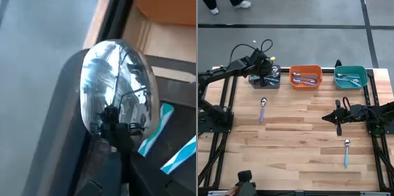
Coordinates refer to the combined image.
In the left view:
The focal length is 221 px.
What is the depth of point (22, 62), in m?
1.38
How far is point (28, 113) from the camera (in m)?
1.31
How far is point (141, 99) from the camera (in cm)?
9.7
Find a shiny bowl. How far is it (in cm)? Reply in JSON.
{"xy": [118, 87], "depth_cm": 9.7}
